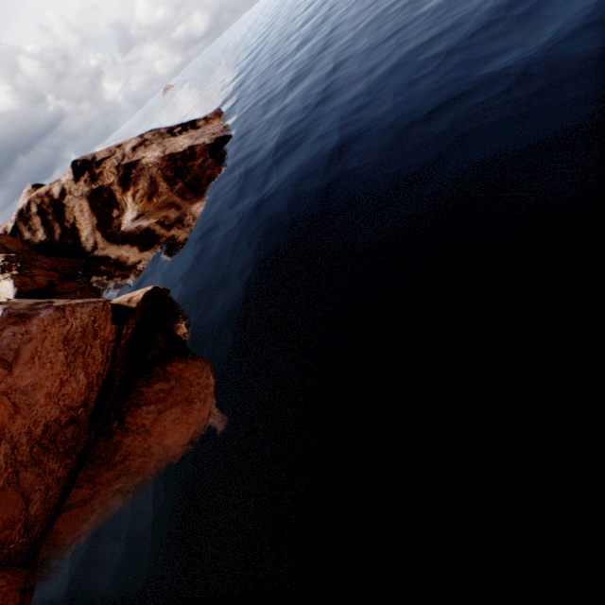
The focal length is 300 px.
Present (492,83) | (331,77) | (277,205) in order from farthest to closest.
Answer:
1. (331,77)
2. (277,205)
3. (492,83)

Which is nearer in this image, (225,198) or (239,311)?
(239,311)

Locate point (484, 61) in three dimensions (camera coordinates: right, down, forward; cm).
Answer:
(1150, -1520, 1911)

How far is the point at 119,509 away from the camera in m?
13.7

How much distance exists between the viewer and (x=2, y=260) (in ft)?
120

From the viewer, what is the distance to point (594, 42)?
1483 cm

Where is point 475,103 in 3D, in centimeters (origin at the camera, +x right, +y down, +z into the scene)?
(979, -1123, 1708)

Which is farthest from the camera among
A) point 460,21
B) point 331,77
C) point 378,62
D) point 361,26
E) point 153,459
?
point 361,26

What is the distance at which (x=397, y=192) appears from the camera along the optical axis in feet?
53.3

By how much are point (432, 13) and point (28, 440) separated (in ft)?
148

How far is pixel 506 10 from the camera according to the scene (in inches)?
842

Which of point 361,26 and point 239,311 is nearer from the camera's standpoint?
point 239,311

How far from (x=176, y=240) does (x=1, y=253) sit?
3046 cm

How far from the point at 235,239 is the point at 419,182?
13568 millimetres

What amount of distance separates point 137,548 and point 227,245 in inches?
720

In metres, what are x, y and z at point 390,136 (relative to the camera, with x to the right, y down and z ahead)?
(5.82, -10.92, 19.91)

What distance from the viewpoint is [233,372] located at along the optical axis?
49.0 feet

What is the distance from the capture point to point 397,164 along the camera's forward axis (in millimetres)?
17672

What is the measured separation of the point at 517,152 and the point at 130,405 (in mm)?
23910

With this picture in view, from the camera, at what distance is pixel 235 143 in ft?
130

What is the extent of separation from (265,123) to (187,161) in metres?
11.9

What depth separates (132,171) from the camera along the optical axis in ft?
138
